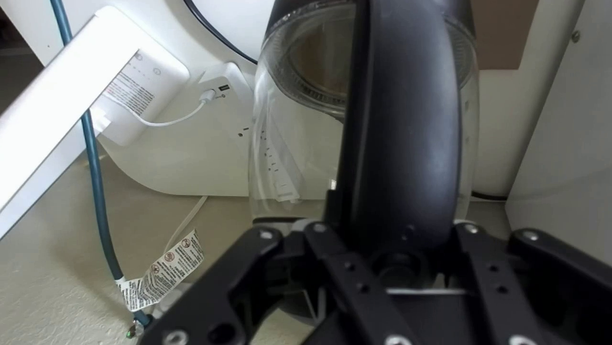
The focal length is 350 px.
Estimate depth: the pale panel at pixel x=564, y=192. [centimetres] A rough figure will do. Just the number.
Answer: 35
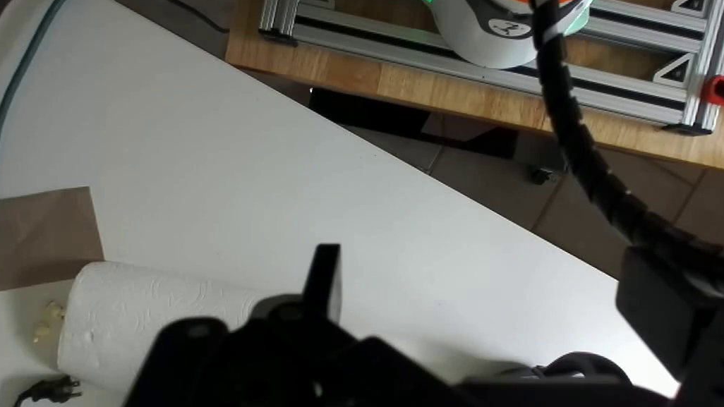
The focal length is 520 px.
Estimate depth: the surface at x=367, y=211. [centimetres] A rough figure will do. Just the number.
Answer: 62
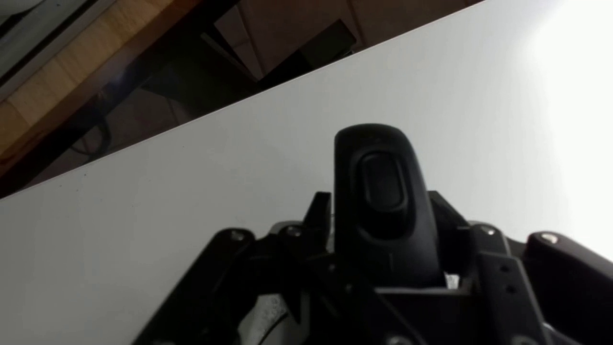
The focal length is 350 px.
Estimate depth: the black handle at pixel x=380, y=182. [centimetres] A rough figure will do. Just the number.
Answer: 15
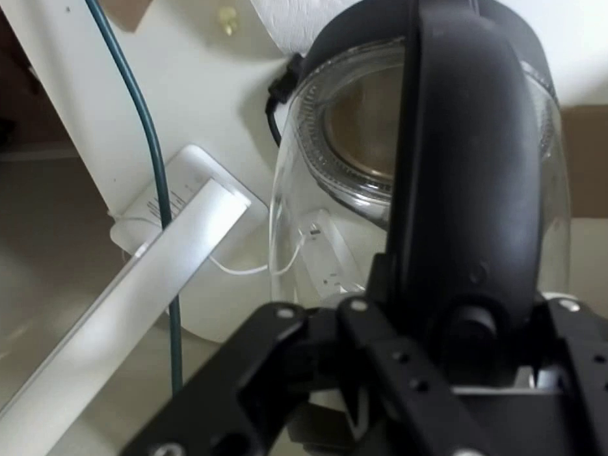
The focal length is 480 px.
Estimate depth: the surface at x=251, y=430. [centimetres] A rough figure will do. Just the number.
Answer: 9
